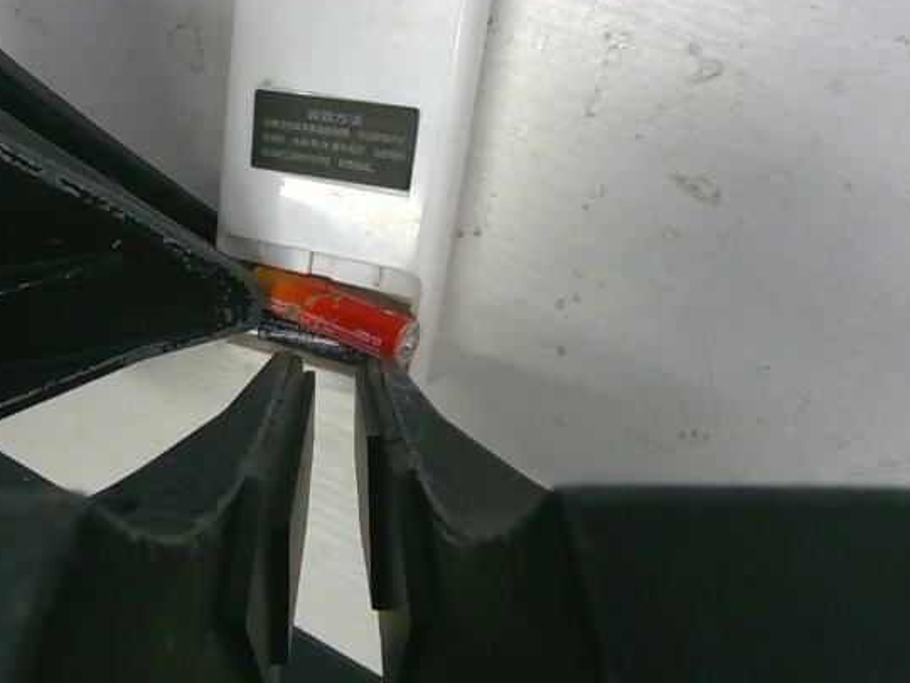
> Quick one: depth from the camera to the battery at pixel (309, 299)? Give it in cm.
Around 16.2 centimetres.
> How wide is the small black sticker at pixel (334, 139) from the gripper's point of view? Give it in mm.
Best guess: 17 millimetres.
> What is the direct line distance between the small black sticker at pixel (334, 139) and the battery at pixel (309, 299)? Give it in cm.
Looks like 3.5 centimetres.
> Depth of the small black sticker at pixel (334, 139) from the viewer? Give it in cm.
15.5 centimetres from the camera.
